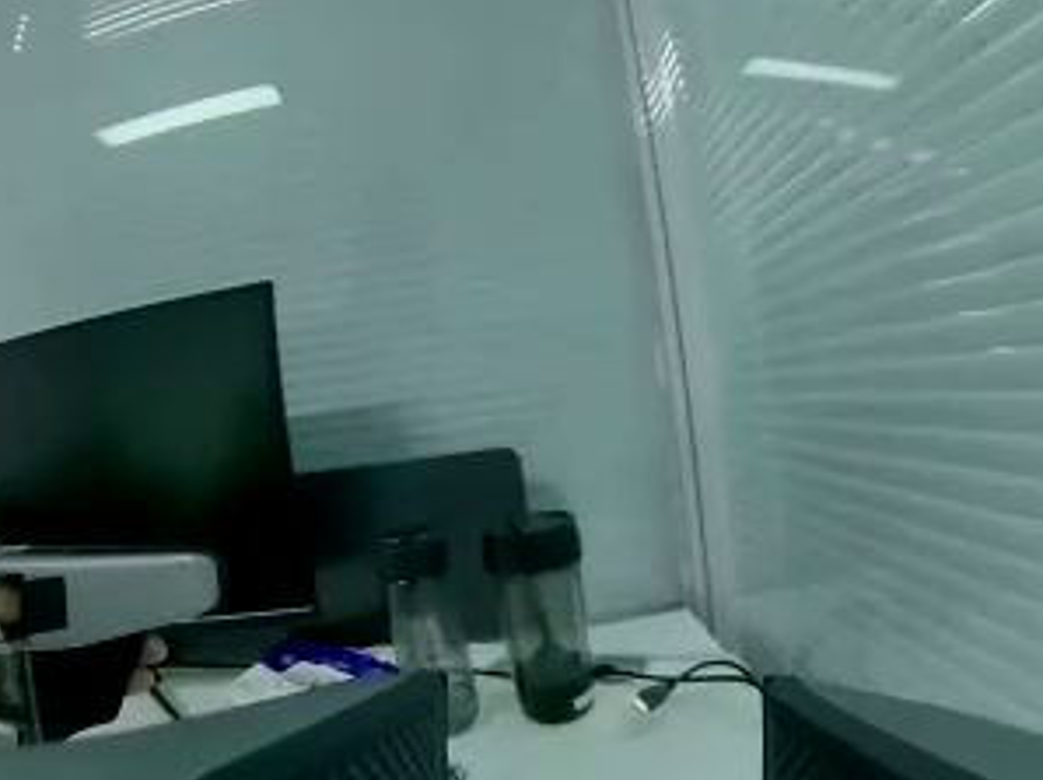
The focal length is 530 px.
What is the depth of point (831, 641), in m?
0.440
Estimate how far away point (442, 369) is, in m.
0.674
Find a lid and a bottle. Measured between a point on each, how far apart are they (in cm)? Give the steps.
Lid: at (544, 540), depth ≈ 45.2 cm
Bottle: at (411, 557), depth ≈ 44.0 cm
Difference in the image plane ≈ 11.7 cm
Depth difference = 45.2 − 44.0 = 1.2 cm
Straight-line distance = √(difference in the image plane² + depth difference²) = √(11.7² + 1.2²) = 11.8 cm
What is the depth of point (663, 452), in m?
0.717
